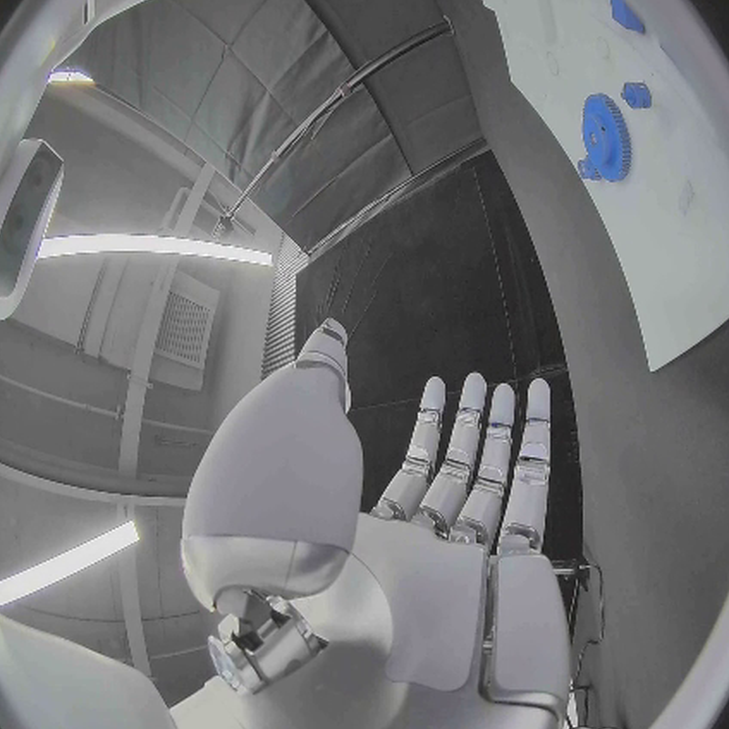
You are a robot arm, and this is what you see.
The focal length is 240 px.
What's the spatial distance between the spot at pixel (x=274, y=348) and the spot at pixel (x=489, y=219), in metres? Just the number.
1.295
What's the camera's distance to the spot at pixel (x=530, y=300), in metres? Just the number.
0.631
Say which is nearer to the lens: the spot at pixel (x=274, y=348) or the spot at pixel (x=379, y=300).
spot at pixel (x=379, y=300)
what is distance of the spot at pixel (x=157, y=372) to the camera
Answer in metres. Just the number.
1.389
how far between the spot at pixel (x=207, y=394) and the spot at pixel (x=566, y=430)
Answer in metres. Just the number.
2.210
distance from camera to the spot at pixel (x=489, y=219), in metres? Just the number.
0.732
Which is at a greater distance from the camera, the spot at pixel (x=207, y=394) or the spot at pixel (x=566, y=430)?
spot at pixel (x=207, y=394)
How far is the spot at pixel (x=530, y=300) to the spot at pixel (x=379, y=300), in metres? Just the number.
0.571
